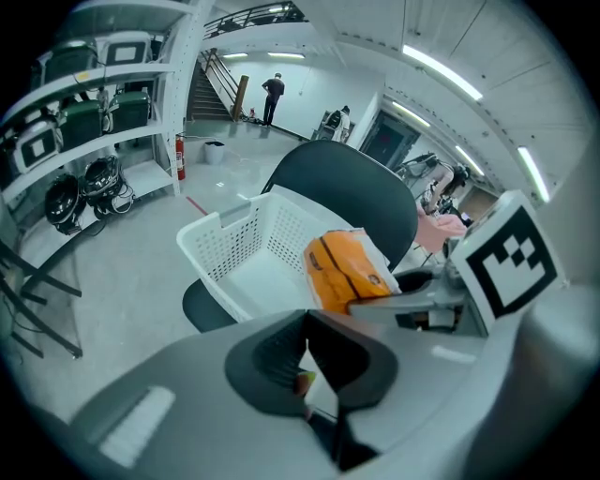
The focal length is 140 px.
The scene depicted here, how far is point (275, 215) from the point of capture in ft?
1.245

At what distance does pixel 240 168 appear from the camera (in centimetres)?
168.3

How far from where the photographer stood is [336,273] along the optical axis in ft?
0.521

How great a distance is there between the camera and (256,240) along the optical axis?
40.2 cm

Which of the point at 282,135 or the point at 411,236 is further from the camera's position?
the point at 282,135

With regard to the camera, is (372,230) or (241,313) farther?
(372,230)

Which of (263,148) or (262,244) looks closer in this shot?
(262,244)

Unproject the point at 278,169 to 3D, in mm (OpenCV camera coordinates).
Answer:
(-75, -210, 387)

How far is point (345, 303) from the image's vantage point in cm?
15.3

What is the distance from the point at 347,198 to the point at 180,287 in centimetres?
91.3

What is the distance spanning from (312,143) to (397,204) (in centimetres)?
28.7

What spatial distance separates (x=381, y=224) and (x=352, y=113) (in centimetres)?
410.8

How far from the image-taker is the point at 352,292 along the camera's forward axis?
0.150 m

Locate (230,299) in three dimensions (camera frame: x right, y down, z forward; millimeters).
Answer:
(-89, 71, 151)

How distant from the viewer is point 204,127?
2062 mm

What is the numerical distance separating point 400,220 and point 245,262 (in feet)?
1.493

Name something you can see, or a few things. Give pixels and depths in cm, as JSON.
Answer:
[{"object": "packet", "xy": [347, 273], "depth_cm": 15.2}, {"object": "basket", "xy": [248, 248], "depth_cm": 38.8}]

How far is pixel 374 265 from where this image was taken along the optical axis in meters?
0.148
